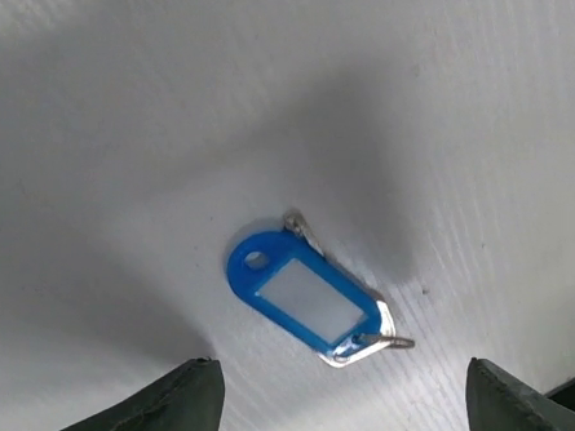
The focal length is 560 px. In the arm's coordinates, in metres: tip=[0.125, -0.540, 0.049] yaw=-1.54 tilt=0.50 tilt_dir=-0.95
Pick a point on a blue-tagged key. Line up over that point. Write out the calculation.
Blue-tagged key: pixel (309, 298)
Going straight down, the gripper lands at: (325, 342)
Gap right in the image ≈ -0.004 m
Gap up in the image ≈ 0.017 m
Image right, in the arm's axes = (cos(yaw), sin(yaw)) = (cos(-1.54), sin(-1.54)) = (0.031, -1.000)
Image up, in the arm's axes = (-sin(yaw), cos(yaw)) = (1.000, 0.031)
Move = gap right × image right + gap up × image up = -0.004 × (0.031, -1.000) + 0.017 × (1.000, 0.031) = (0.017, 0.005) m
New position = tip + move = (0.125, -0.540) + (0.017, 0.005) = (0.142, -0.535) m
Distance to move = √(0.017² + 0.005²) = 0.018 m
Lined up to begin with (within 0.02 m)? 0.018 < 0.02, so yes
